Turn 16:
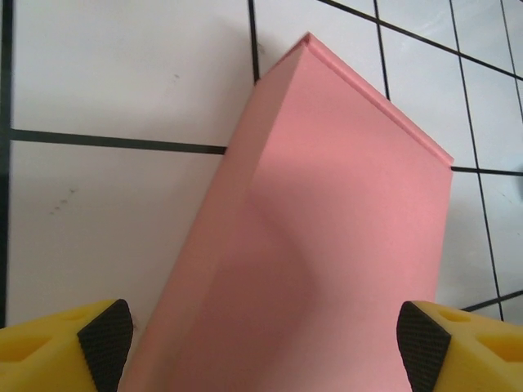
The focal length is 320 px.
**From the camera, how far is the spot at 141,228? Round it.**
12 cm.

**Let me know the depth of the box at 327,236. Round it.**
12 cm.

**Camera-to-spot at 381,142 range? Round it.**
14 cm.

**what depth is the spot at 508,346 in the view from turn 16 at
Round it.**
7 cm.

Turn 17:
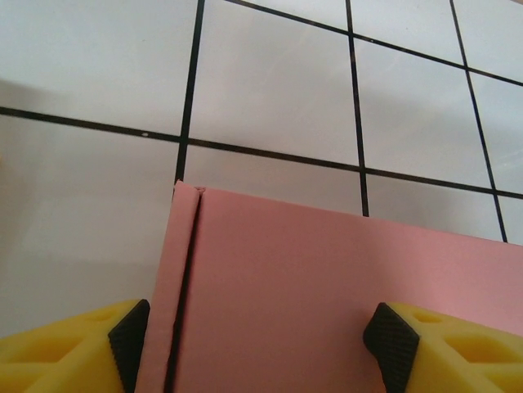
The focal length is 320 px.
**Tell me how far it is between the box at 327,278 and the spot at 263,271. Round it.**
2 cm.

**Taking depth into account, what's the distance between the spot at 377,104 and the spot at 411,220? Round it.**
8 cm.

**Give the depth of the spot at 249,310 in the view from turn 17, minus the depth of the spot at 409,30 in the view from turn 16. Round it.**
-15 cm.

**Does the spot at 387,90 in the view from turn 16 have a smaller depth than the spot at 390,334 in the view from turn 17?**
Nope.

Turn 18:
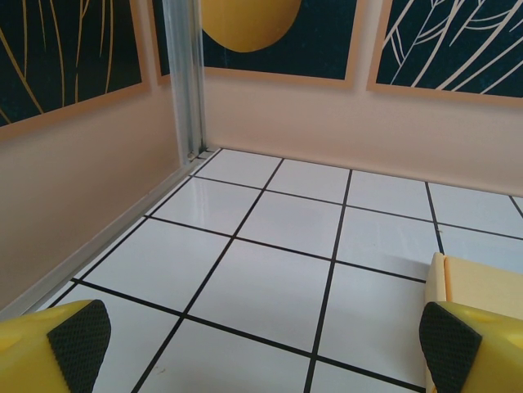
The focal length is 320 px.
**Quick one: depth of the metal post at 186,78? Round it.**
48 cm.

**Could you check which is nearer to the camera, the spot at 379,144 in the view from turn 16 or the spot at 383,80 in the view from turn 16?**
The spot at 379,144 in the view from turn 16.

